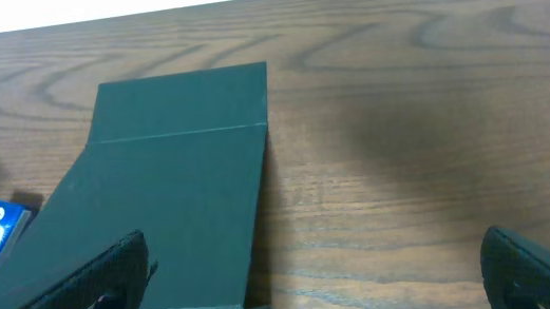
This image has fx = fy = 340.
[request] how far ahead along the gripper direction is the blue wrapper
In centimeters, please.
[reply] 18.8
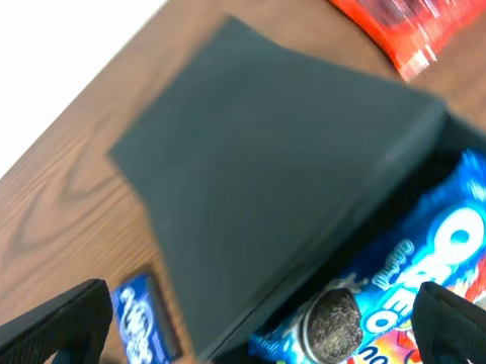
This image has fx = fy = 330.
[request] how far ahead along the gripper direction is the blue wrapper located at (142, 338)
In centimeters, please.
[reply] 11.0
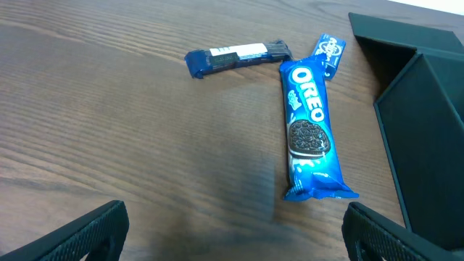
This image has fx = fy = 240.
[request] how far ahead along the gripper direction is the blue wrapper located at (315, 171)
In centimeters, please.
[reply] 8.7
